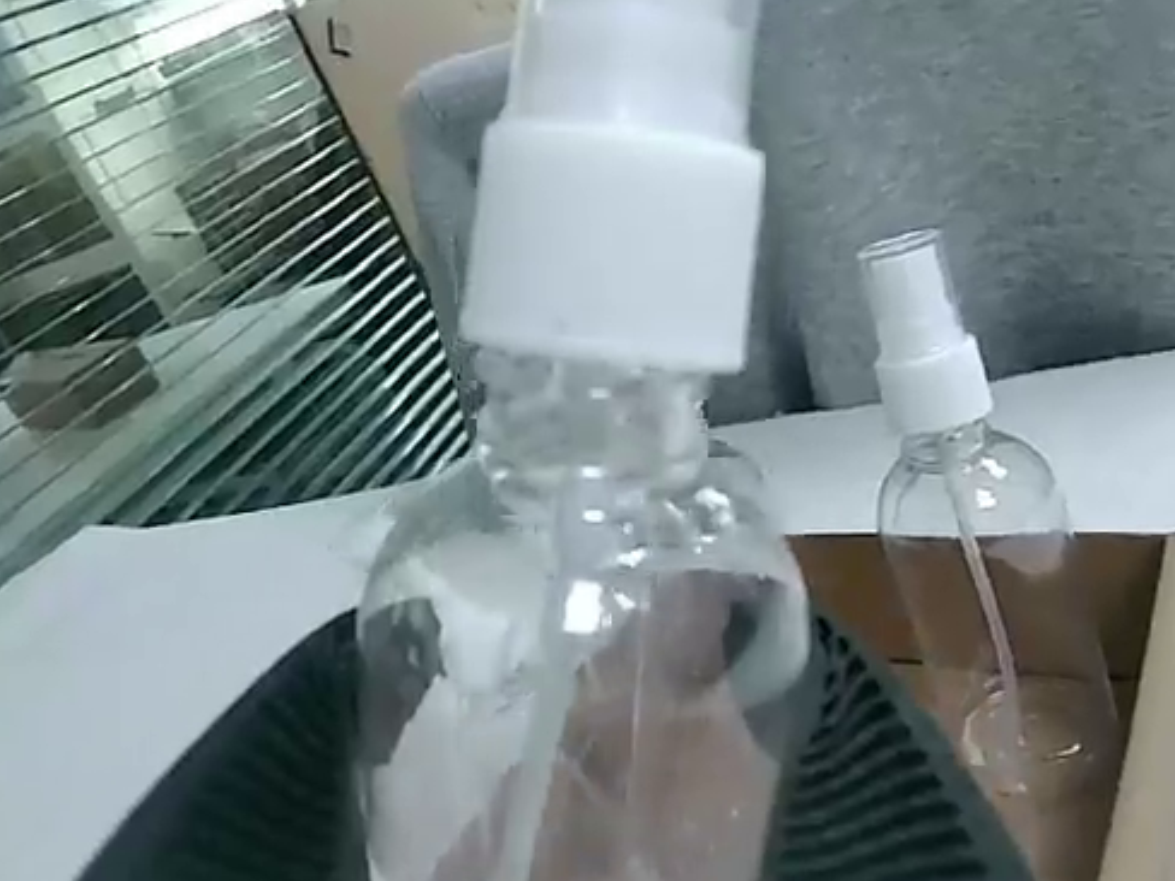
Operator: in the photo, does the bottle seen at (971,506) have to go down or up to get to the box seen at (1111,860)?
Robot: down
Operator: Is the bottle over 2 cm across?
Robot: yes
Operator: Assuming the camera doesn't move, which way should the box seen at (1111,860) be pushed sideways so it sits in the horizontal centre of the image?
Robot: left
